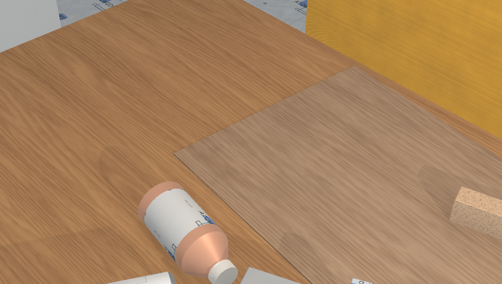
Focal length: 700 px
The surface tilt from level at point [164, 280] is 12 degrees.
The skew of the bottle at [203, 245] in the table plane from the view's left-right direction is 54 degrees.
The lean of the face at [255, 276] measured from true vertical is 90 degrees.
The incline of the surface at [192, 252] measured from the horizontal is 53 degrees.
